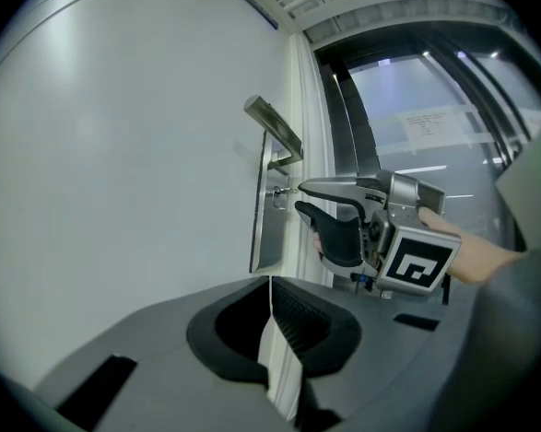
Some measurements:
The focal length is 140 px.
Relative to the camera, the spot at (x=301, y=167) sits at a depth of 278 millimeters.
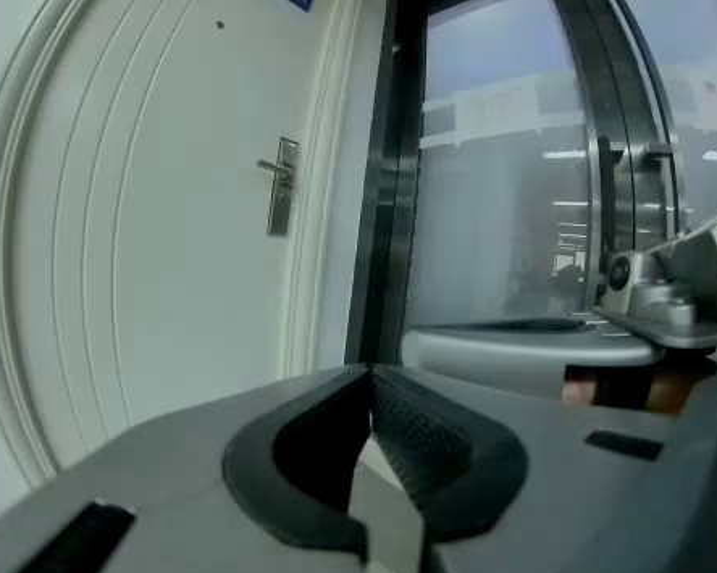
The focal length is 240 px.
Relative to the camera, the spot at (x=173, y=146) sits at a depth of 480 millimeters.
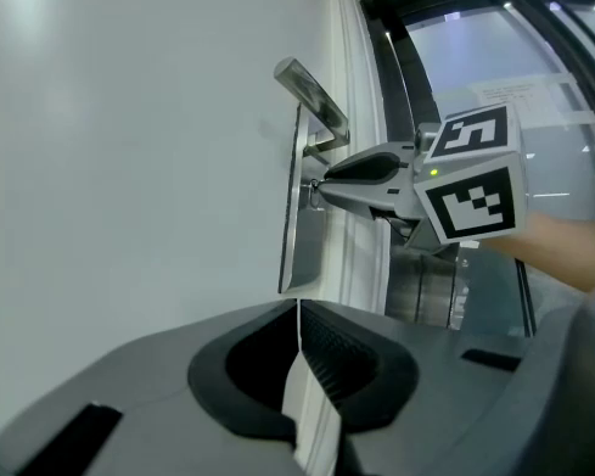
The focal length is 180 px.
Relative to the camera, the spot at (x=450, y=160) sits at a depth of 83 millimeters.
